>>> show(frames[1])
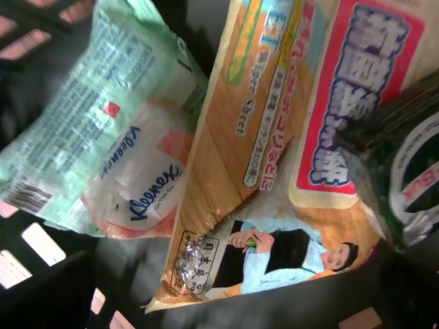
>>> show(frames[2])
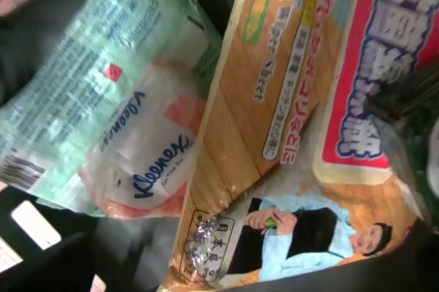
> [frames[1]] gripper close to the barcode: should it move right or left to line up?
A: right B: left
B
